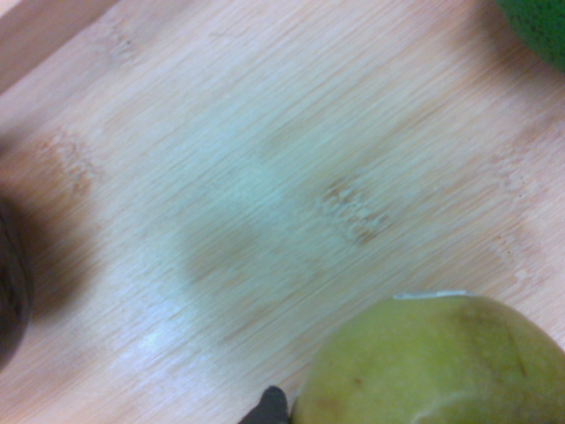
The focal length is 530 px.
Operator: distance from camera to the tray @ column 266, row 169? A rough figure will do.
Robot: approximately 146 millimeters
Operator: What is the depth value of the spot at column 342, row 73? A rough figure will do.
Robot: approximately 144 millimeters
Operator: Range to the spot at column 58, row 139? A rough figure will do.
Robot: approximately 146 millimeters
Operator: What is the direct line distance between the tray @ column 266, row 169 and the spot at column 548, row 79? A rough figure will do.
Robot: approximately 79 millimeters
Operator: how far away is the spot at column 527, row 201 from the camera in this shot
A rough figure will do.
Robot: approximately 147 millimeters
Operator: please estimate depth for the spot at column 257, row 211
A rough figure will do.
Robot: approximately 148 millimeters
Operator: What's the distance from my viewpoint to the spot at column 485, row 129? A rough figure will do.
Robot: approximately 145 millimeters
